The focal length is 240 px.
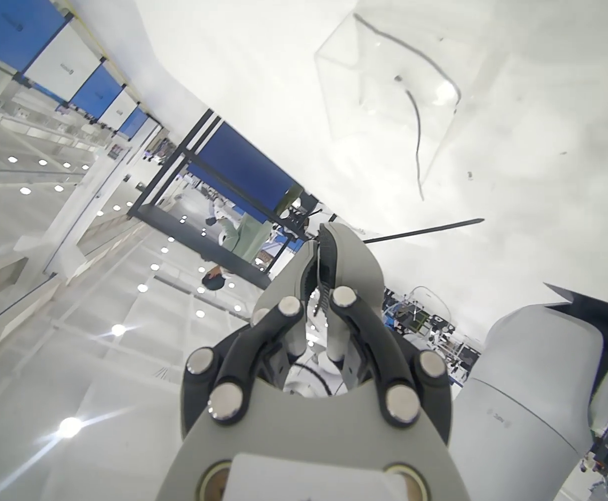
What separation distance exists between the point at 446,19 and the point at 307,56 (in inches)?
4.73

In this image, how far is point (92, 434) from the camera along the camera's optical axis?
292.1 cm

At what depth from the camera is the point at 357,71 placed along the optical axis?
0.175 m

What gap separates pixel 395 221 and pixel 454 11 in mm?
329

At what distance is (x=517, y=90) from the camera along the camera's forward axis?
0.382ft

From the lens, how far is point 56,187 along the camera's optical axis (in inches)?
180.70

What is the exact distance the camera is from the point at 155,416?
11.784 feet

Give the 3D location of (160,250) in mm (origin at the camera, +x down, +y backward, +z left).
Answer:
(-23, -5690, 3363)

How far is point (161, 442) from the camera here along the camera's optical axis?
343.7 cm

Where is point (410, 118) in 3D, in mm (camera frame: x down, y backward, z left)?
(-108, -185, -88)

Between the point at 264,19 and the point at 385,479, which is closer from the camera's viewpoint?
the point at 385,479

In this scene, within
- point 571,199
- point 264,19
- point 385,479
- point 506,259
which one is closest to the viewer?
point 385,479

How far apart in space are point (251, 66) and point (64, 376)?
4.779 metres

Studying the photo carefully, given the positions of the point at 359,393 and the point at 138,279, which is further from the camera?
the point at 138,279

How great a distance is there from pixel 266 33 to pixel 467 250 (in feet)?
1.160

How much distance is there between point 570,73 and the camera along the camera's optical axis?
9.3 centimetres

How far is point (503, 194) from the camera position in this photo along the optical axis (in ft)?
0.634
